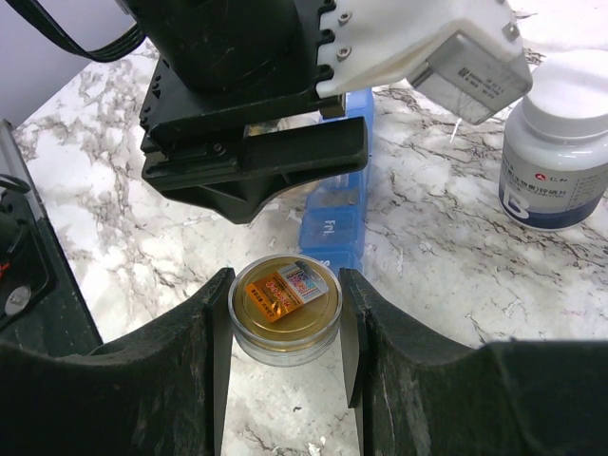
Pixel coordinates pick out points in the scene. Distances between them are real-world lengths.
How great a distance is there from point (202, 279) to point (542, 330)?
0.22m

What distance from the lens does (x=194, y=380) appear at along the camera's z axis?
8.6cm

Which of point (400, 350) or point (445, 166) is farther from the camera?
point (445, 166)

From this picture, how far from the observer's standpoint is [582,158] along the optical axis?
6.20 inches

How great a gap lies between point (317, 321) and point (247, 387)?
0.14 m

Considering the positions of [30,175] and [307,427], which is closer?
[307,427]

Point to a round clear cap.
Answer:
(284, 309)

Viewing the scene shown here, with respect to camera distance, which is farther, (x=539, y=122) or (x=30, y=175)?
(x=30, y=175)

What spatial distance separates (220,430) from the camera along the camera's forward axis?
4.52 inches

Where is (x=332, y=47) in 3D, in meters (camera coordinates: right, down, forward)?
(0.010, -0.068, 0.139)

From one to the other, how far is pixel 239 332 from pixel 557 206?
0.551 ft

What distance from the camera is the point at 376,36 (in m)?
0.13

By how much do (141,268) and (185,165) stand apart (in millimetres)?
185

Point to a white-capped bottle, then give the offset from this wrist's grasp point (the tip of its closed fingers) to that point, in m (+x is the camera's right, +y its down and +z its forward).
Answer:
[556,143], offset (0.114, -0.055, 0.010)

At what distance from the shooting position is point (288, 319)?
4.75 inches

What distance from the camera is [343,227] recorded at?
0.23 m

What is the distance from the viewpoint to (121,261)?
32.8cm

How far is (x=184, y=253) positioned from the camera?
305 millimetres

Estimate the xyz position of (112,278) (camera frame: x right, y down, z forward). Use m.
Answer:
(-0.168, 0.043, 0.322)
